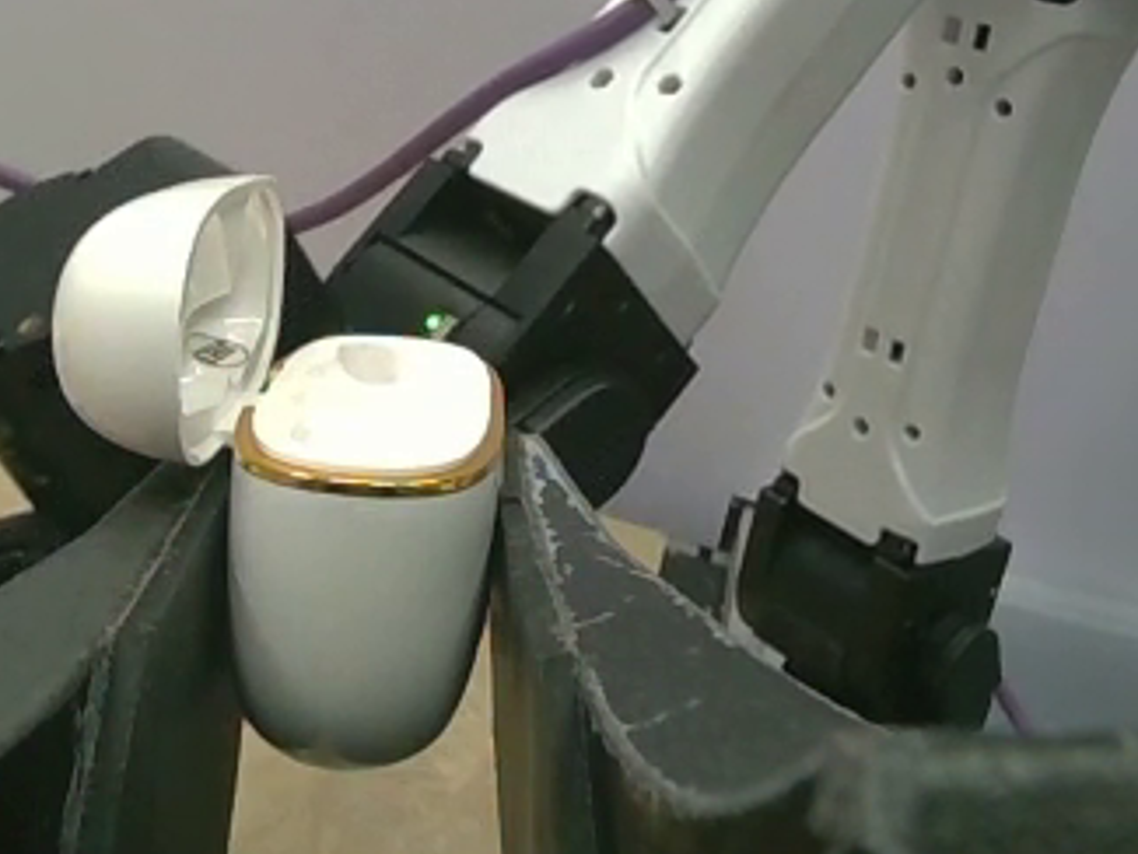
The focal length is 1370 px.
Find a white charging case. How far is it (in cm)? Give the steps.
Location: (365, 442)
Opposite edges: (167, 189), (460, 698)
Size in the image = √((460 − 167)² + (698 − 189)²) = 587 px
Physical size ≈ 5.3 cm
Depth = focal length × physical size ÷ size in the image = 1370 × 5.3 ÷ 587 = 12.4 cm
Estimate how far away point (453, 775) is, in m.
0.54
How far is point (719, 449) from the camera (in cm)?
81.1
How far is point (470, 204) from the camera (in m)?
0.34
